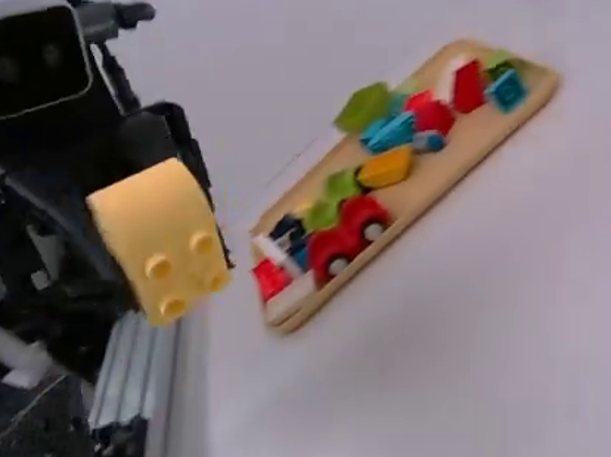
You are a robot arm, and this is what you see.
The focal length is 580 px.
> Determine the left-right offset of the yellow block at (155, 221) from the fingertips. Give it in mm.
65 mm left.
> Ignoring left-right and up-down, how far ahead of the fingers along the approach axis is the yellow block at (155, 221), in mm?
92 mm.
